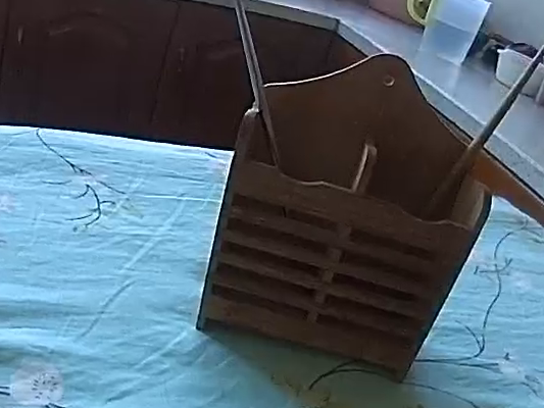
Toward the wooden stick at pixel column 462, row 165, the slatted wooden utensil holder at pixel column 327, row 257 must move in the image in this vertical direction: up.
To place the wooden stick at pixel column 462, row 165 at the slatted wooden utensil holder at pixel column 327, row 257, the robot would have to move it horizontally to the left in the image.
